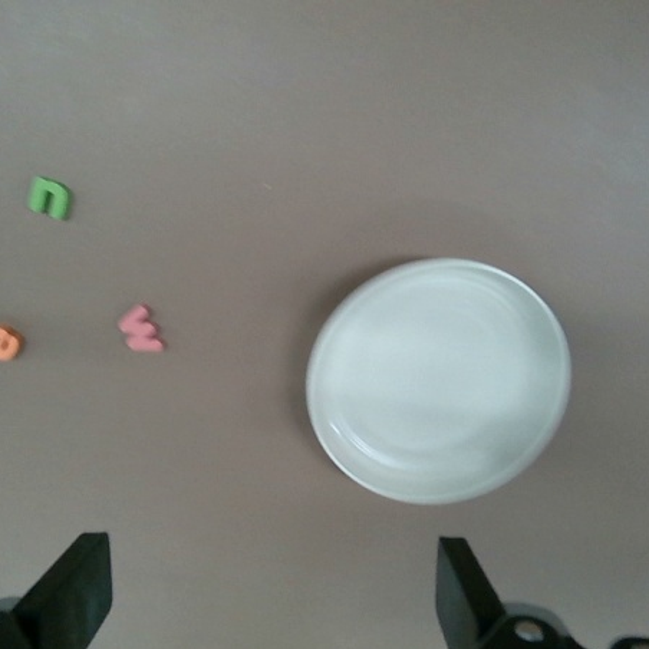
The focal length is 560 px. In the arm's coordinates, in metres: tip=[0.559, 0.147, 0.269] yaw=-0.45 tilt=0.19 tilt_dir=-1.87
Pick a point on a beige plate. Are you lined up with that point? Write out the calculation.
Beige plate: pixel (438, 379)
Spot straight below the gripper: (286, 317)
Gap right in the image: about 0.118 m
Gap up in the image: about -0.052 m
Image right, in the arm's axes = (cos(yaw), sin(yaw)) = (cos(-0.45), sin(-0.45)) = (0.900, -0.435)
Image up, in the arm's axes = (-sin(yaw), cos(yaw)) = (0.435, 0.900)
Move = gap right * image right + gap up * image up = 0.118 * (0.900, -0.435) + (-0.052) * (0.435, 0.900) = (0.084, -0.098) m
Target = tip + move = (0.559, 0.147) + (0.084, -0.098) = (0.643, 0.049) m
Length of the move = sqrt(0.084^2 + (-0.098)^2) = 0.129 m
Lined up (within 0.02 m)? 0.129 >= 0.02, so no
